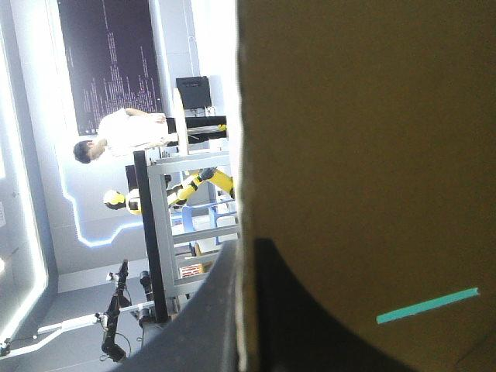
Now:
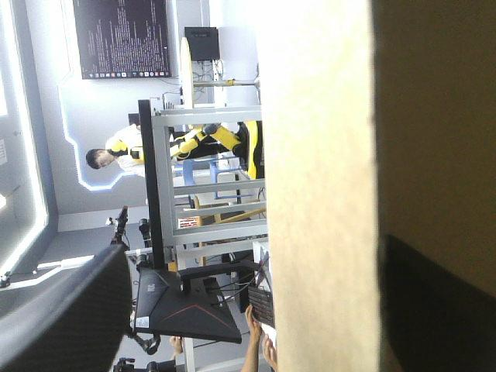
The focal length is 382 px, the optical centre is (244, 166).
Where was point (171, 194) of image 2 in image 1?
[171, 243]
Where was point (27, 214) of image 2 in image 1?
[26, 276]
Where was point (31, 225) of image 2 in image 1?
[30, 287]
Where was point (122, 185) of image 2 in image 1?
[121, 238]
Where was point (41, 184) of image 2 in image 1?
[40, 243]
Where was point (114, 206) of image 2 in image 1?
[114, 261]
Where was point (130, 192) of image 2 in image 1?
[130, 245]
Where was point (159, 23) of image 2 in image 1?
[151, 77]
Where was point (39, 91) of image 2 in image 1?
[37, 151]
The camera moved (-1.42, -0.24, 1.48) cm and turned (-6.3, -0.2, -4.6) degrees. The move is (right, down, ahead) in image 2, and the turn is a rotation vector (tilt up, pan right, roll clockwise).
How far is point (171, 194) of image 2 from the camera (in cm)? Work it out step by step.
Same point in image 1: (171, 243)
Lens distortion: small
Corrected for the turn = (171, 243) rotated by (6.3, 0.2, 4.6) degrees = (169, 194)
Disparity in x = 169 − 171 = -2 px, too small to triangulate
Depth ≈ 191.4 cm
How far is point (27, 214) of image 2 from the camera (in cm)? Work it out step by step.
Same point in image 1: (26, 276)
Lens distortion: small
Corrected for the turn = (26, 276) rotated by (6.3, 0.2, 4.6) degrees = (26, 214)
Disparity in x = 26 − 27 = -1 px, too small to triangulate
Depth ≈ 524.7 cm
